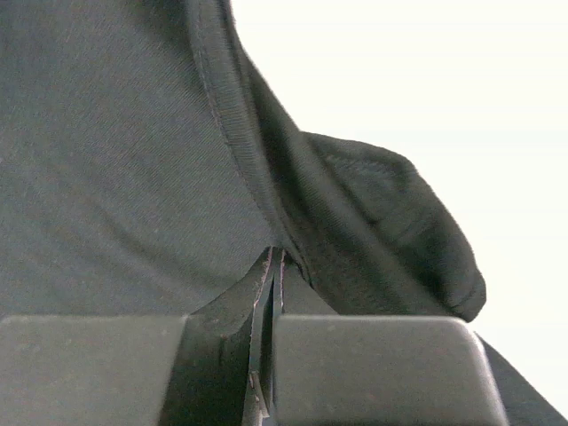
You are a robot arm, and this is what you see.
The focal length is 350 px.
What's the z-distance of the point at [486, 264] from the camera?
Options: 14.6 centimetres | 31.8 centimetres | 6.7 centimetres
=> 14.6 centimetres
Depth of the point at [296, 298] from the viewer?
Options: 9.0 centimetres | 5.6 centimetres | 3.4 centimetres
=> 9.0 centimetres
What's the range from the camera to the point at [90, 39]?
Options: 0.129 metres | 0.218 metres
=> 0.129 metres
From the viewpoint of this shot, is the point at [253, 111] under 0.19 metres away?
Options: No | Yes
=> Yes
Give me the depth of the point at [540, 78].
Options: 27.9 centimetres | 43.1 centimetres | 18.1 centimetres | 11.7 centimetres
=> 11.7 centimetres
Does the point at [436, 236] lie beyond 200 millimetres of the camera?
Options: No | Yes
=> No
